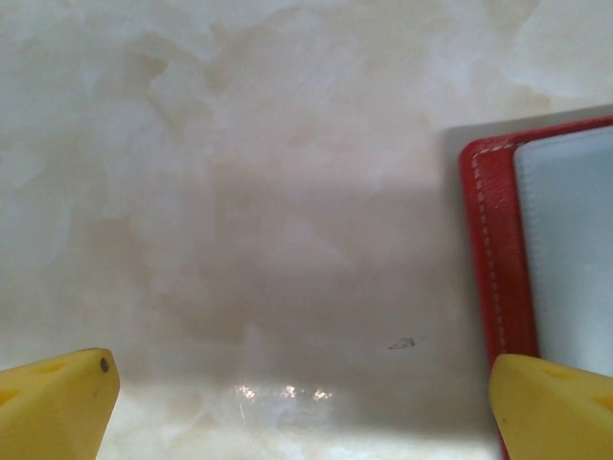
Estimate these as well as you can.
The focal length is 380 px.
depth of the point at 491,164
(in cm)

Approximately 9.9 centimeters.

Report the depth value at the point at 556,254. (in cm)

Approximately 9.9 centimeters.

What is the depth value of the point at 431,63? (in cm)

Approximately 10.1 centimeters.

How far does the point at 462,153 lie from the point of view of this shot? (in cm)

Approximately 10.1 centimeters.

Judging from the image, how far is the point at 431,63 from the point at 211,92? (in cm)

Approximately 6.2 centimeters.

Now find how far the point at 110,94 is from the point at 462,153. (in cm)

Approximately 10.3 centimeters.

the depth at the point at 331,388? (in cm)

Approximately 11.0 centimeters.

